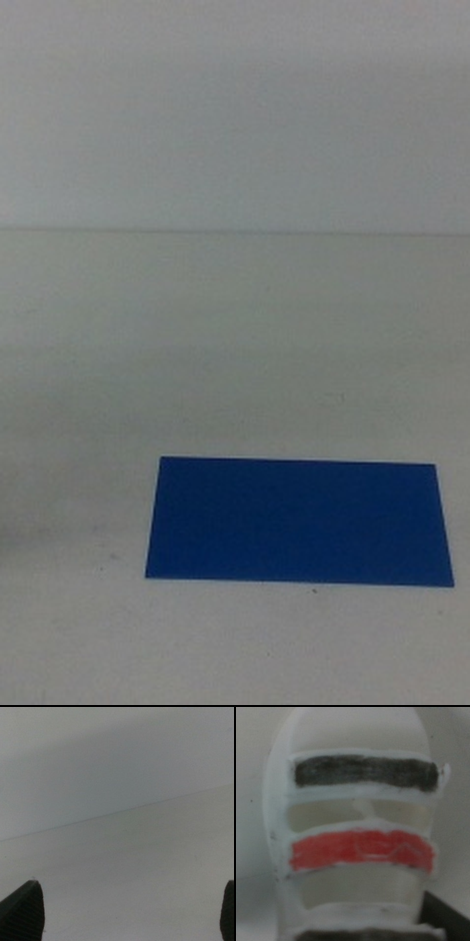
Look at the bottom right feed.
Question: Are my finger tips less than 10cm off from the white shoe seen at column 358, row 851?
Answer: Yes

